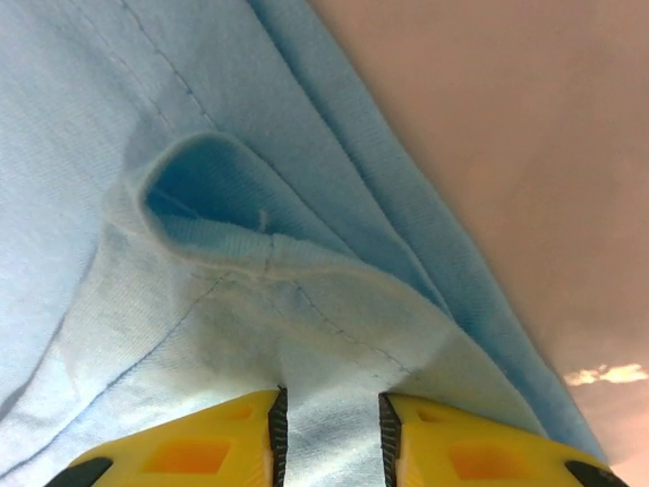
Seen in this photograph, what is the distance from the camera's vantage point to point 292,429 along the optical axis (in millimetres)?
97

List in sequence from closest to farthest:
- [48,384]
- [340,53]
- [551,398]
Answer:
[340,53] → [551,398] → [48,384]

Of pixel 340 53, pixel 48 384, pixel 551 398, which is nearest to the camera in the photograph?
pixel 340 53

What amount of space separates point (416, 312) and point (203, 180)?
44mm

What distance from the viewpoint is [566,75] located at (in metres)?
0.060

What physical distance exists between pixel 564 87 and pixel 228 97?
50 millimetres

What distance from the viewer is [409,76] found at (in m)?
0.063

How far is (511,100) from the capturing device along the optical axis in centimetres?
6.3

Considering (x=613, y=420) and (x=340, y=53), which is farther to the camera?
(x=613, y=420)

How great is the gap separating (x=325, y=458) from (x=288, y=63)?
0.274 ft

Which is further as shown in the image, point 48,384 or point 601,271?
point 48,384

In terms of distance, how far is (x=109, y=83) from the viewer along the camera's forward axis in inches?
2.89

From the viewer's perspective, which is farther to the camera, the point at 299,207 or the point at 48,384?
the point at 48,384

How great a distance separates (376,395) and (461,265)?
1.24 inches

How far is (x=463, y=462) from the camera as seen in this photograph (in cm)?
7.0

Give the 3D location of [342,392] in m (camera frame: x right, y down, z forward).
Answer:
(0.004, 0.030, 0.088)

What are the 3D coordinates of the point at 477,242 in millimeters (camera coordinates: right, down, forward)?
(26, 0, 75)

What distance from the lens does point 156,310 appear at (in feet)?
0.296

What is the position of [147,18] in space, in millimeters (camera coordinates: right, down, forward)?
(-27, -34, 68)

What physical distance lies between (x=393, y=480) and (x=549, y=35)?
0.265 ft

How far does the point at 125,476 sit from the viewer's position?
59 millimetres

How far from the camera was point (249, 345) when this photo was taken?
0.089 m

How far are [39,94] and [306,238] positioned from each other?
0.051 metres
